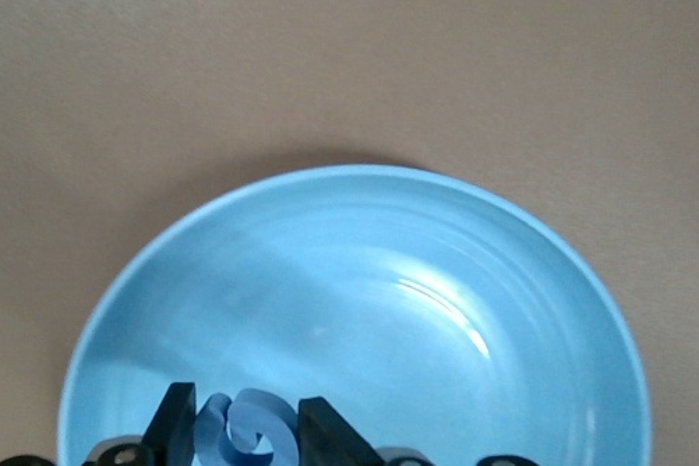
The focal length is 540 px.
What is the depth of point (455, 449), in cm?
20.2
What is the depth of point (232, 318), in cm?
19.5
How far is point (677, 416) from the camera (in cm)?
20.9
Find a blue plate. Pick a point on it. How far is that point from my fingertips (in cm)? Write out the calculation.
Where the fingertips would meet: at (252, 430), depth ≈ 16.4 cm
Blue plate: at (398, 293), depth ≈ 19.3 cm
Ahead = object depth - fingertip depth = 19.3 - 16.4 = 2.9 cm
Right of the fingertips ≈ 5.0 cm
Down from the fingertips ≈ -3.8 cm
Total distance = sqrt(ahead^2 + right^2 + down^2) = sqrt(2.9^2 + 5.0^2 + (-3.8)^2) = 6.9 cm
